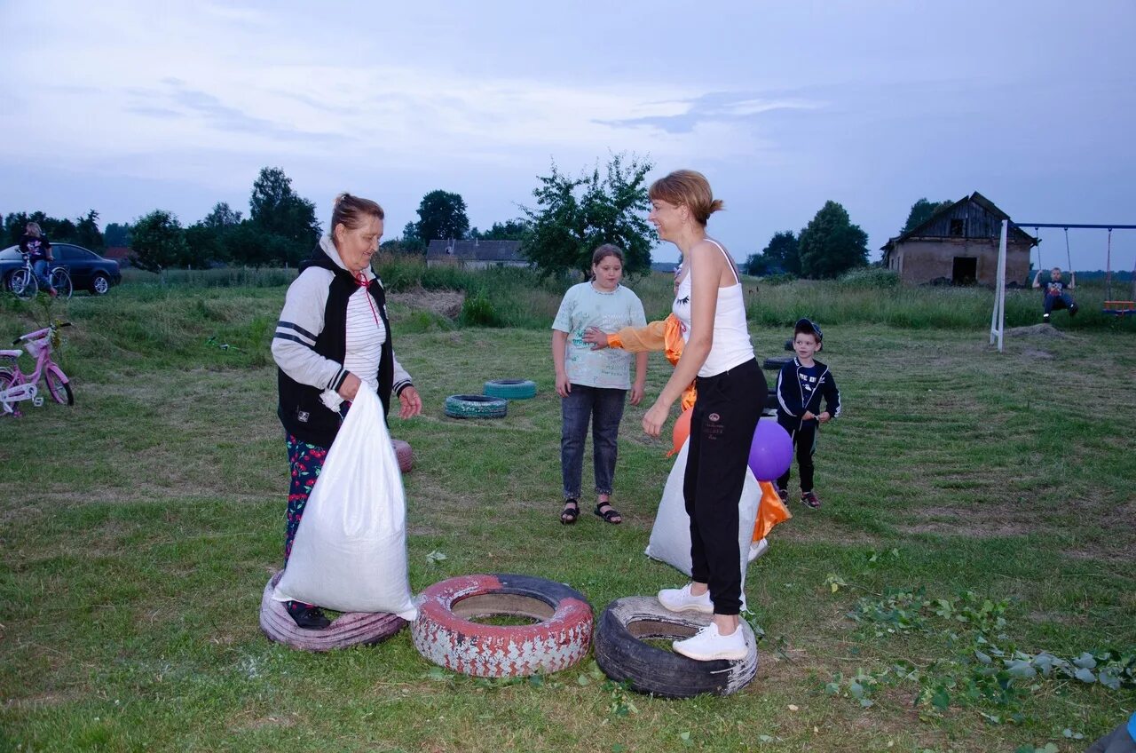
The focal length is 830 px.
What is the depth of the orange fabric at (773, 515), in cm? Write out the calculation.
Opposite edges: (768, 481), (761, 540)
Physical span ~ 34.7 cm
Span in pixels = sqrt((768 - 761)**2 + (540 - 481)**2) = 59 px
Distance from the camera = focal length * physical span / span in pixels = 830 * 34.7 / 59 = 488.2 cm
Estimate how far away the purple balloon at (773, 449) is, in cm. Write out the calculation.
Opposite edges: (770, 417), (770, 481)
Physical span ~ 37.5 cm
Span in pixels = 481 - 417 = 64 px
Distance from the camera = focal length * physical span / span in pixels = 830 * 37.5 / 64 = 486.3 cm
